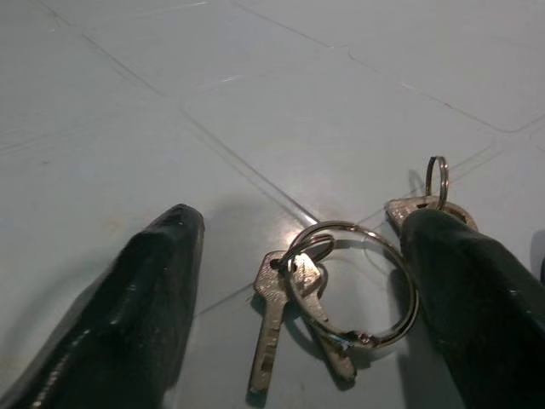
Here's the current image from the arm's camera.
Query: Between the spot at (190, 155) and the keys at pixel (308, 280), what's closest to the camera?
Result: keys at pixel (308, 280)
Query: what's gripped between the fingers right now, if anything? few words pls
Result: nothing, fingers are open
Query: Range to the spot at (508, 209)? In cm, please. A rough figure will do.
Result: 12
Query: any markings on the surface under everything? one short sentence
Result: It's pale grey with thin dark lines and scratches running across it.
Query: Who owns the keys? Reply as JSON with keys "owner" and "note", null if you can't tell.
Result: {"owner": null, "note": "can't tell the owner from the photo"}
